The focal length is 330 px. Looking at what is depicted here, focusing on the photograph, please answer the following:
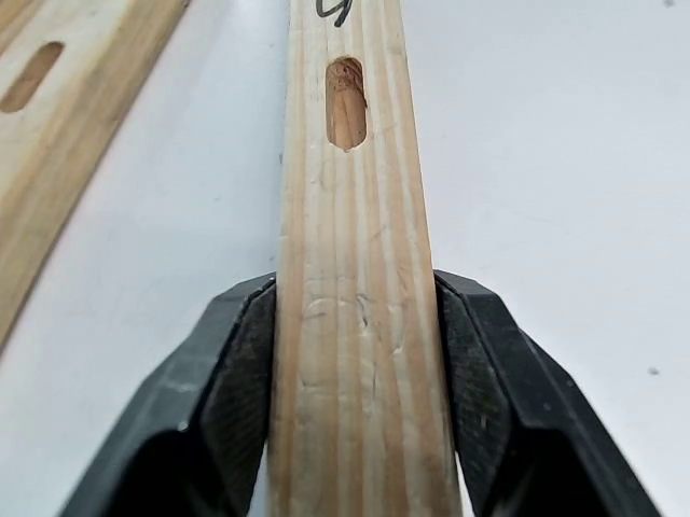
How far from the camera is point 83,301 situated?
0.366 feet

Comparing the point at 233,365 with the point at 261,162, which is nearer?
the point at 233,365

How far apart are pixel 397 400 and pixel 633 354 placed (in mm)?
78

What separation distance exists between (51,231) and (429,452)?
141 millimetres

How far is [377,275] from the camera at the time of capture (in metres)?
0.085

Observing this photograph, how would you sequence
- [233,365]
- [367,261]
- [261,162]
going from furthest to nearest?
[261,162], [367,261], [233,365]

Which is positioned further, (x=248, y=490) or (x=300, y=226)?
(x=300, y=226)

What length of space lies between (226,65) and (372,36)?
7.3 centimetres

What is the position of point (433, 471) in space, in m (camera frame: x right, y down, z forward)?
(0.017, 0.042, 0.068)

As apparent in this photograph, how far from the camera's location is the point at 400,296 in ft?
0.269

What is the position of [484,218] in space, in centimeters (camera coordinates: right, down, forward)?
(4.7, -1.8, 11.4)

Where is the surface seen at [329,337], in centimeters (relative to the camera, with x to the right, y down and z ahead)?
(-0.5, 1.6, 8.0)

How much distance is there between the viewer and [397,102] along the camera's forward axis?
0.336 feet

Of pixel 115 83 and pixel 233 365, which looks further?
pixel 115 83

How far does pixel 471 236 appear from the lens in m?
0.113

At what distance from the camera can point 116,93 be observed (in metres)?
0.132

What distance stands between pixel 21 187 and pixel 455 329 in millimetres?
141

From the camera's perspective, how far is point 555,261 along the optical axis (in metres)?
0.107

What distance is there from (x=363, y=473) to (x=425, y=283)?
0.045m

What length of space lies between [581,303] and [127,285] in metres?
0.150

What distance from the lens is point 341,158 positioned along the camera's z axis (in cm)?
9.7

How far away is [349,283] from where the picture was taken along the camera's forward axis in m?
0.085

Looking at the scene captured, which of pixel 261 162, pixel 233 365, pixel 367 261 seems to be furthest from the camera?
pixel 261 162
